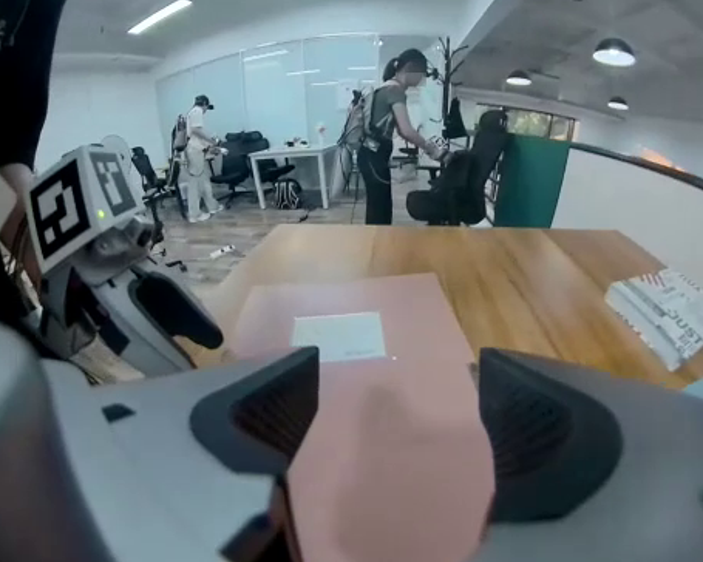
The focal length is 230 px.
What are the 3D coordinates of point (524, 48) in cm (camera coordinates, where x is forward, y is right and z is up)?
(240.2, 340.1, 469.7)

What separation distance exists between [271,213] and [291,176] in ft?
2.993

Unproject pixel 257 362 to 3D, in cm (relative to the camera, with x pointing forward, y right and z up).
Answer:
(8.0, -3.3, -2.8)

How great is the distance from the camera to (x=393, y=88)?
100.6 cm

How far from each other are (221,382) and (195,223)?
3502mm

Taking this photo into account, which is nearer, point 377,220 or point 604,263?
point 604,263

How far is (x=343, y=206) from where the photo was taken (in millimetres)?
2920

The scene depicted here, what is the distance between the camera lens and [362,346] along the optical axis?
217 mm

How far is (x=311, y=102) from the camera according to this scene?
287.2 centimetres

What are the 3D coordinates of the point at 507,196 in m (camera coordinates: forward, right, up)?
(1.210, 0.999, 0.519)

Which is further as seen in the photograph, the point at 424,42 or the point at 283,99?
the point at 283,99

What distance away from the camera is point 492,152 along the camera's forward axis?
112.2cm

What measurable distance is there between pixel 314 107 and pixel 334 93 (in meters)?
0.374

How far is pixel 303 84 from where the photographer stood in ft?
8.918

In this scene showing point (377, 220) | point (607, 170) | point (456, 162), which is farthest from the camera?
point (377, 220)

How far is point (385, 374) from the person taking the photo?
0.626 ft

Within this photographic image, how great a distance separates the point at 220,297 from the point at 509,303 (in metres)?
0.468

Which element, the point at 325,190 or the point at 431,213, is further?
the point at 325,190

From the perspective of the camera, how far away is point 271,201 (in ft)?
10.408

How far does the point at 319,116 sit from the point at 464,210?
2880mm

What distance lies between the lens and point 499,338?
0.868ft

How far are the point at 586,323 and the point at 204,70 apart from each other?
5.172 m

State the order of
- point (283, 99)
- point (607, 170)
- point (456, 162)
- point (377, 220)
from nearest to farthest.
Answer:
point (607, 170) → point (456, 162) → point (377, 220) → point (283, 99)
